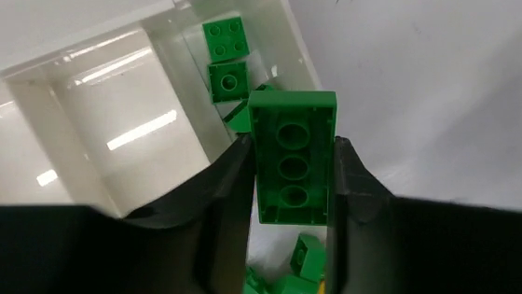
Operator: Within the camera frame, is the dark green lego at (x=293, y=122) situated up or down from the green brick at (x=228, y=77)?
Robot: Down
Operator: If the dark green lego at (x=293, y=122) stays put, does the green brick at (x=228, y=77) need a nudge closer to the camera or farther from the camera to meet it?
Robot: Closer
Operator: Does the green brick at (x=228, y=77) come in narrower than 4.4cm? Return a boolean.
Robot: True
